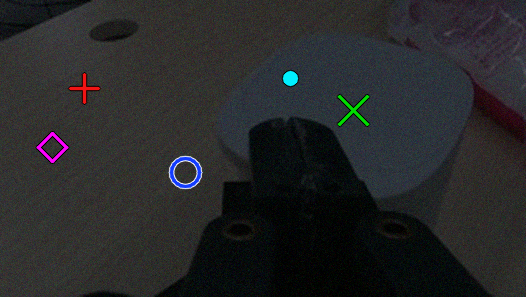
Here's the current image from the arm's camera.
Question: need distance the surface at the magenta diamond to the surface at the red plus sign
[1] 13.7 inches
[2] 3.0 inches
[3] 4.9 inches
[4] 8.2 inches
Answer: [2]

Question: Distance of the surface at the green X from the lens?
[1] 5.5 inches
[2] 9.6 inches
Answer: [1]

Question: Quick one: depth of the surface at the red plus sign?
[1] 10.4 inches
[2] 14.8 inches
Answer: [2]

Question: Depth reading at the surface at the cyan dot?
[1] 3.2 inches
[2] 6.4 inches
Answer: [2]

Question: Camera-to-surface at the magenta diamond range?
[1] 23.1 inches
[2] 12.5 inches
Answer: [2]

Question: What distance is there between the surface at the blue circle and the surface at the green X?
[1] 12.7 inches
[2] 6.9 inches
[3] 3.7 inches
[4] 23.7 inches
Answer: [2]

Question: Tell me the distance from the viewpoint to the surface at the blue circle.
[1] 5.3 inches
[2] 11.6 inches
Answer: [2]

